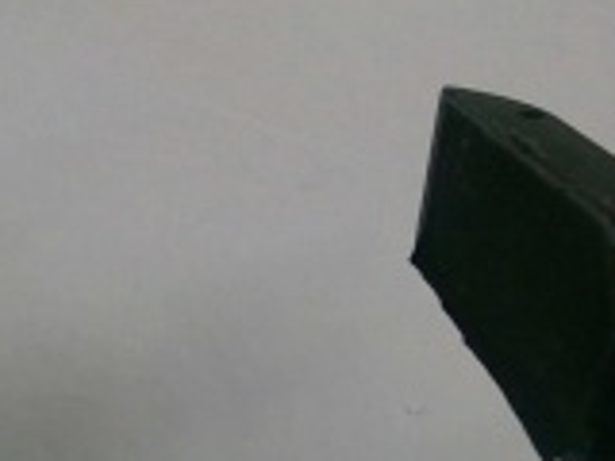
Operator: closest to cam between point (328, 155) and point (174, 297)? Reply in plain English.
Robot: Point (174, 297).
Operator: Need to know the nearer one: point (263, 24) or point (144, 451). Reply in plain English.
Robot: That's point (144, 451).
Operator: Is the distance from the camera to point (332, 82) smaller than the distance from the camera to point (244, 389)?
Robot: No
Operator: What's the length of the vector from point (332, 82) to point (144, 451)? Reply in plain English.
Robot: It's about 11.2 centimeters.
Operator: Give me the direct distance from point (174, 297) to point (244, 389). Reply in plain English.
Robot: Around 2.2 centimeters, point to point.
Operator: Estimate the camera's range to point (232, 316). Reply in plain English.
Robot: 16.3 centimeters, roughly.
